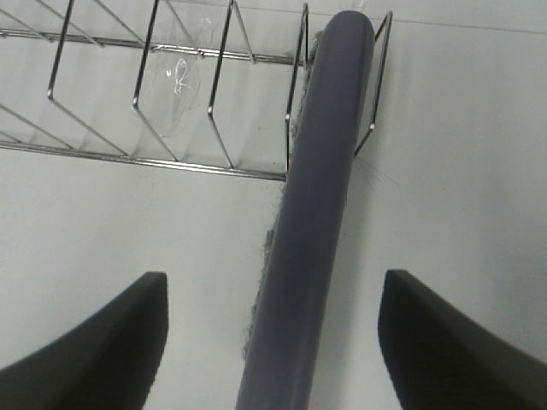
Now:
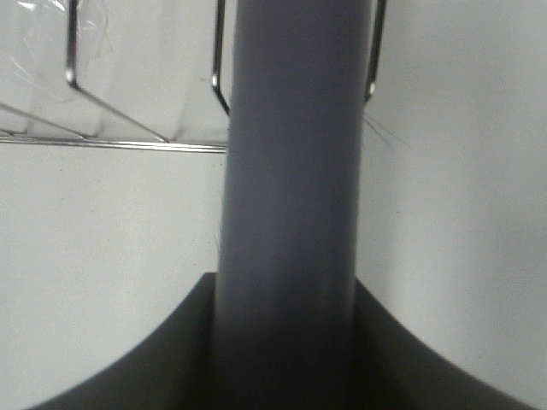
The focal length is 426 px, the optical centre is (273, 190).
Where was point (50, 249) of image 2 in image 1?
[137, 239]
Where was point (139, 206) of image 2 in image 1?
[205, 213]
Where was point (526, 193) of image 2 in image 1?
[489, 227]
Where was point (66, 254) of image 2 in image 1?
[148, 244]
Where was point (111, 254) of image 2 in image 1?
[180, 247]
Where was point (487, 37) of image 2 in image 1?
[461, 114]
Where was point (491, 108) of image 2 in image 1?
[463, 164]
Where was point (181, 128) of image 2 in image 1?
[241, 160]
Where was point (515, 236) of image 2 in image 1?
[481, 258]
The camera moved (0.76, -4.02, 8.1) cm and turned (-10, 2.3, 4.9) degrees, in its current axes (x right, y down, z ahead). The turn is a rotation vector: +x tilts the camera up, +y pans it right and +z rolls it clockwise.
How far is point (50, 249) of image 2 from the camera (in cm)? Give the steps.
Same point in image 1: (137, 239)
Lens distortion: small
Corrected for the turn = (137, 239) rotated by (10, -2.3, -4.9) degrees = (120, 177)
Parallax in y = 177 - 249 = -72 px
Pixels from centre = 177 - 190 = -13 px
Depth = (focal length * move down - pixels from centre * move ahead) / parallax = (426 * (-4.02) - (-13) * 8.1) / (-72) = (-1712.52 - (-105.3)) / (-72) = -1607.22 / (-72) = 22.3 cm
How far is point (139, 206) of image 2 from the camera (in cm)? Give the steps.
Same point in image 1: (205, 213)
Lens distortion: small
Corrected for the turn = (205, 213) rotated by (10, -2.3, -4.9) degrees = (186, 145)
Parallax in y = 145 - 206 = -61 px
Pixels from centre = 145 - 190 = -45 px
Depth = (focal length * move down - pixels from centre * move ahead) / parallax = (426 * (-4.02) - (-45) * 8.1) / (-61) = (-1712.52 - (-364.5)) / (-61) = -1348.02 / (-61) = 22.1 cm
